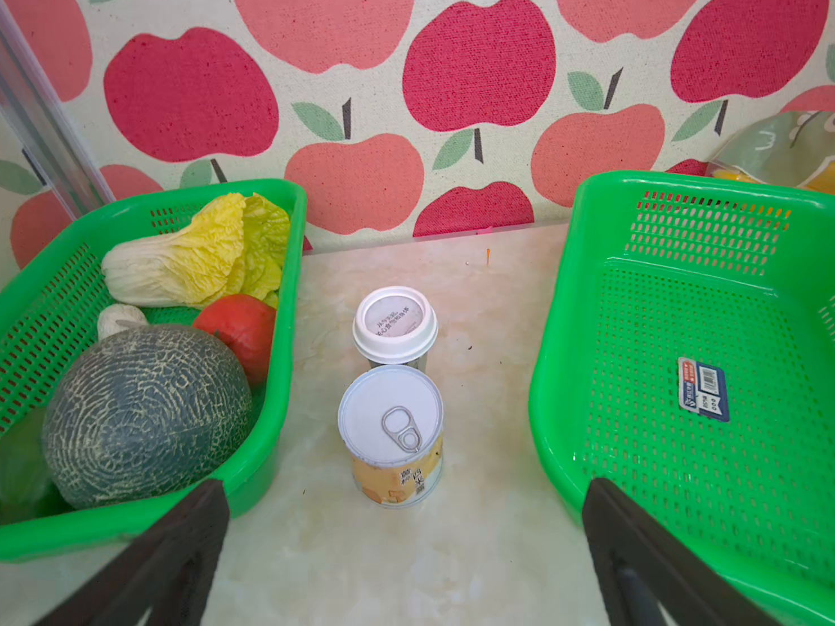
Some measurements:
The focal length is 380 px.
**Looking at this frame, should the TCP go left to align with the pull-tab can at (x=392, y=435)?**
Yes.

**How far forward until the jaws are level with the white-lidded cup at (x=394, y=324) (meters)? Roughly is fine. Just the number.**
0.20

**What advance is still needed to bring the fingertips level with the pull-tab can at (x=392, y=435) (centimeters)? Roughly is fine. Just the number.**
12

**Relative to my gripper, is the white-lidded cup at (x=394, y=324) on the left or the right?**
left

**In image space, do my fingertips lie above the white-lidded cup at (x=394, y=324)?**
No.

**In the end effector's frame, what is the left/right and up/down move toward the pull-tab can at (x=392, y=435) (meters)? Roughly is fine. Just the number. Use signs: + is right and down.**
-0.01, 0.11

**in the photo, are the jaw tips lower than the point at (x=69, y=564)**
No.

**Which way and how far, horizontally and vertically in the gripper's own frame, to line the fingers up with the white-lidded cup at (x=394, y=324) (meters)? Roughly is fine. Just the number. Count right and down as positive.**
-0.01, 0.08

